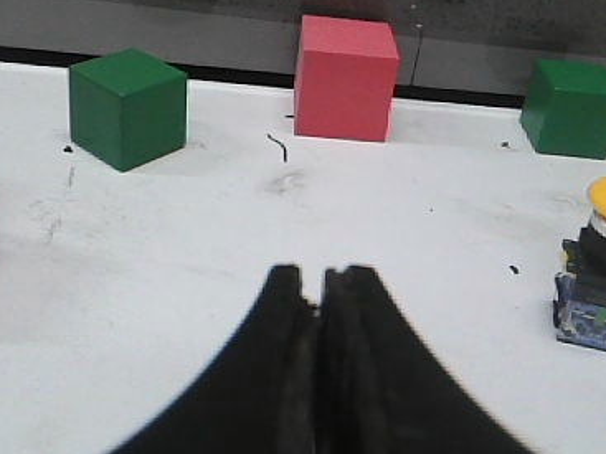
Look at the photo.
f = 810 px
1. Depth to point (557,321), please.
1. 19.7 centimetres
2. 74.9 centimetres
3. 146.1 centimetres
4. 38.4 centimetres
4.
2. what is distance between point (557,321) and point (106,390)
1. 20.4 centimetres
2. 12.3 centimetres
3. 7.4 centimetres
1.
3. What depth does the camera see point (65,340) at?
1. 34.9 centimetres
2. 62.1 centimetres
1.
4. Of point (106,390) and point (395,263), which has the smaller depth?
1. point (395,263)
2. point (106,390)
2.
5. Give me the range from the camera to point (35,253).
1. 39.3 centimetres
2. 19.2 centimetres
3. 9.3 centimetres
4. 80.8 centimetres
1.
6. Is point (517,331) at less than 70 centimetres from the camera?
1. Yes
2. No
1.
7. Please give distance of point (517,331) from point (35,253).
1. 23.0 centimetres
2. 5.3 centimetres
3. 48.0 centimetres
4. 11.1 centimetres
1.
